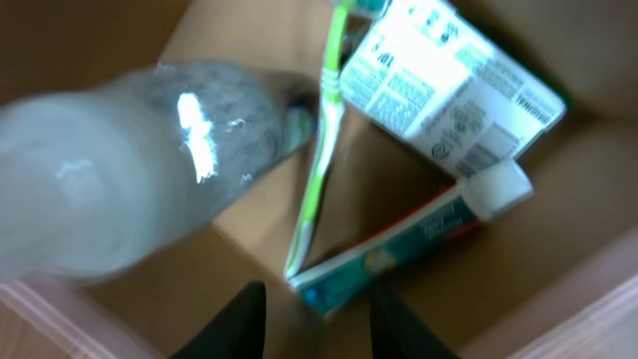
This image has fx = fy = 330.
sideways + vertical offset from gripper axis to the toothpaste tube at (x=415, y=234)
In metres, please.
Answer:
right 0.048 m and down 0.023 m
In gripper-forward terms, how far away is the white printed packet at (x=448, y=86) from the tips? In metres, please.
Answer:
0.069 m
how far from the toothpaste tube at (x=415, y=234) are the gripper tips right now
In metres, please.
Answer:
0.082 m
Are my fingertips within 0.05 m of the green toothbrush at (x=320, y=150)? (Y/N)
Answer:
N
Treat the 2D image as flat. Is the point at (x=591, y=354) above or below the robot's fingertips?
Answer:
below
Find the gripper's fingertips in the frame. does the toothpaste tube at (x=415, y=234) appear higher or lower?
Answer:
higher
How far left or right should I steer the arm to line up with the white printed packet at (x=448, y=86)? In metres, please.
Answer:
right 0.055 m
